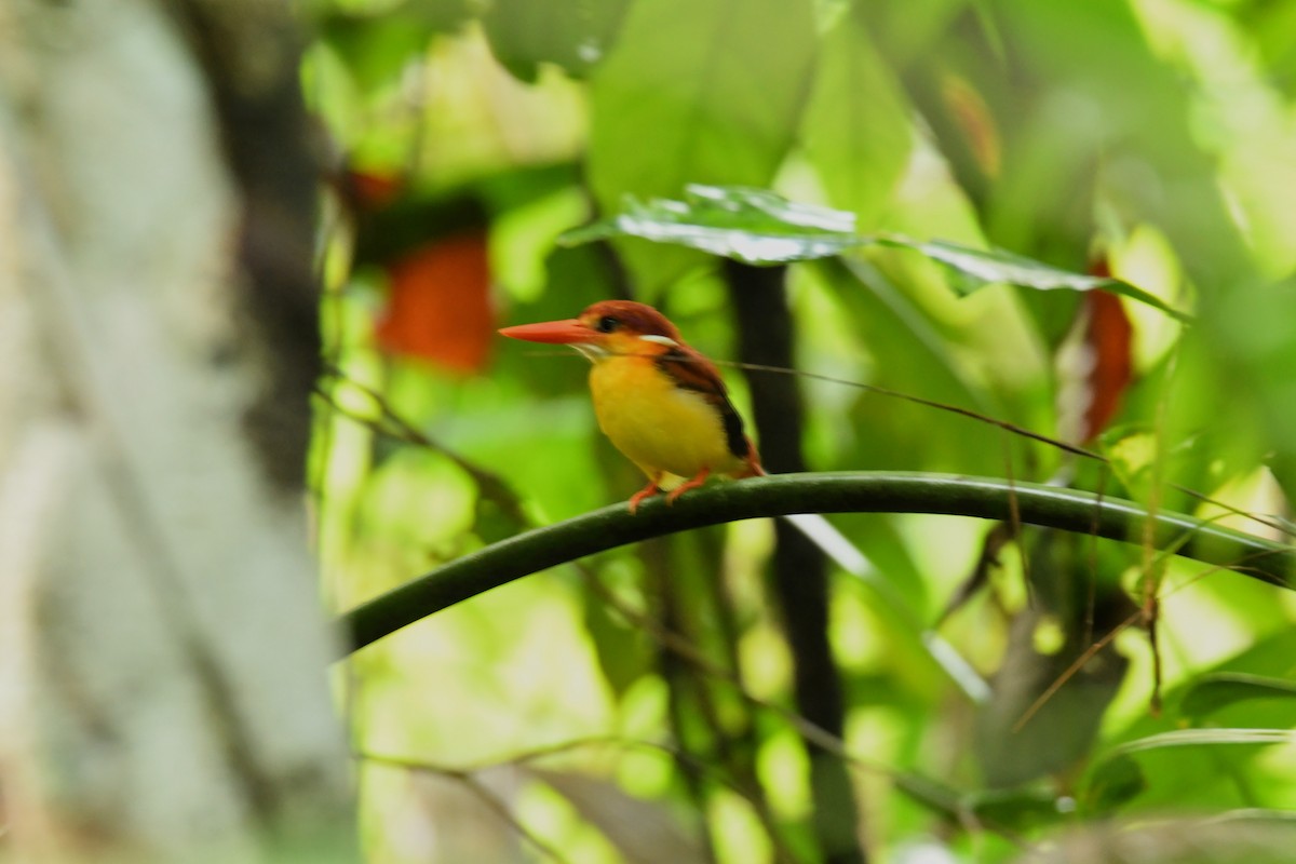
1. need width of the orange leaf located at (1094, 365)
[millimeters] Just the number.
24
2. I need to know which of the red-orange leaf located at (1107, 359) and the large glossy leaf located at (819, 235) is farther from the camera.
red-orange leaf
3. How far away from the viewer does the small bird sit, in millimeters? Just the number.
553
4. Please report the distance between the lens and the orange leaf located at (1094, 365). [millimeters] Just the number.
642
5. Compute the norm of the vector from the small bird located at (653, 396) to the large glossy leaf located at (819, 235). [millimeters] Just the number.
107
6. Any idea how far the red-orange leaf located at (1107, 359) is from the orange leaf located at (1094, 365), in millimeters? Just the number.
5
